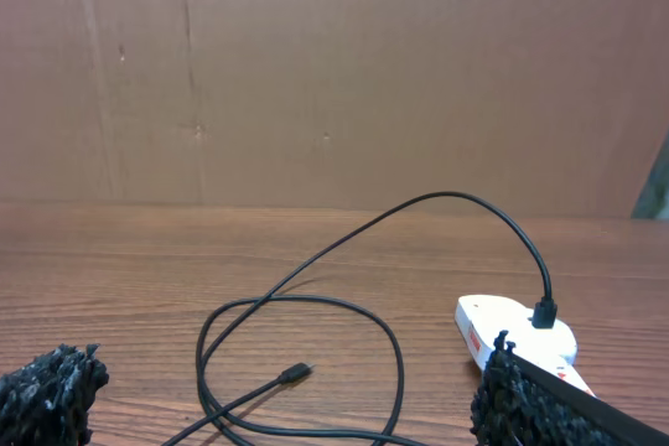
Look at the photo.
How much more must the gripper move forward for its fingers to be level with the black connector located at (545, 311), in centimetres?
Something like 16.5 centimetres.
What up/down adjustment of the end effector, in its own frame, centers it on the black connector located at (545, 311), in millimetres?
You'd move 108 millimetres down.
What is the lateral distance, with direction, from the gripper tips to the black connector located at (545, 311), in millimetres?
From here, 184 millimetres right.
